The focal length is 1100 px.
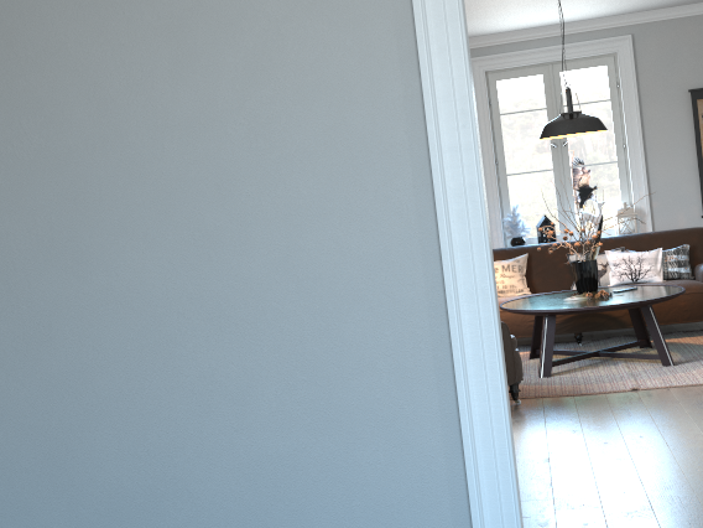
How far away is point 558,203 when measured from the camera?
401 inches

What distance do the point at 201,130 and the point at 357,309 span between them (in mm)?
692

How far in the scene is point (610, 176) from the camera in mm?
10110

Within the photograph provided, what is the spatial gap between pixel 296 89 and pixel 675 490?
264 centimetres

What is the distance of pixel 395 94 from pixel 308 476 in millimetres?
1130

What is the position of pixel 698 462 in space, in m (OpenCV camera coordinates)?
(1.58, 0.91, 5.14)

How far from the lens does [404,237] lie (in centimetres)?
313

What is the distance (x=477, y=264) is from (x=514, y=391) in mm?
3971

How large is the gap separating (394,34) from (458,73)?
0.70 ft

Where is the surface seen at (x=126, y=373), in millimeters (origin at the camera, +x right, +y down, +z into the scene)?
(-678, 331, 3279)

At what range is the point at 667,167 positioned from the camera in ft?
32.8

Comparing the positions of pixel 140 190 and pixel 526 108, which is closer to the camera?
pixel 140 190

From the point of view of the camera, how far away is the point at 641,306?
24.9ft

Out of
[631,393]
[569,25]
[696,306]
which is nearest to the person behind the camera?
[631,393]

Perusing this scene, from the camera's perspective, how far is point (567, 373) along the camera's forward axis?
7.79 metres

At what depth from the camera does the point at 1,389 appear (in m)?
3.34

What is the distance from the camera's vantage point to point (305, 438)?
321 cm

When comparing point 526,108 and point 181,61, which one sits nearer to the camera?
point 181,61

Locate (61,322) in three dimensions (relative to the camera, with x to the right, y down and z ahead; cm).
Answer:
(-89, 18, 330)

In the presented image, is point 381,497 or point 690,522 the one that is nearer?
point 381,497

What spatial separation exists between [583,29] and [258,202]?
7451mm

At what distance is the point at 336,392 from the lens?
319 centimetres

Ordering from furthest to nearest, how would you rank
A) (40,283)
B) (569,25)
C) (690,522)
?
1. (569,25)
2. (690,522)
3. (40,283)
